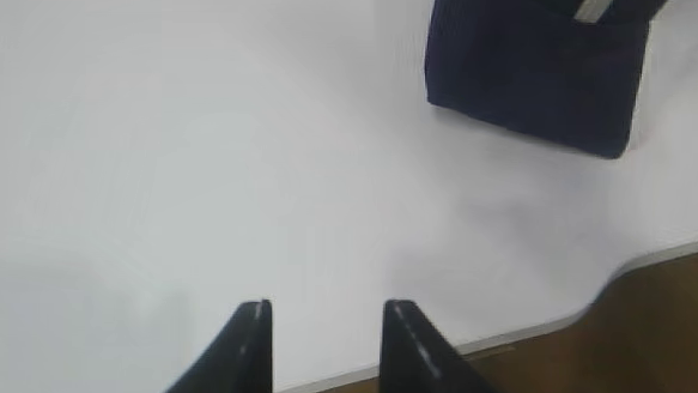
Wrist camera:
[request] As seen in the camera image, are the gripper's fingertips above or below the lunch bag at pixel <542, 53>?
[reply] Below.
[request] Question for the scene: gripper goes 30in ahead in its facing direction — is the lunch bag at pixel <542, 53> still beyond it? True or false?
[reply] False.
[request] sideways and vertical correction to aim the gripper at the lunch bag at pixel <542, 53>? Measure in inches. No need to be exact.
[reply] 6 right, 1 up
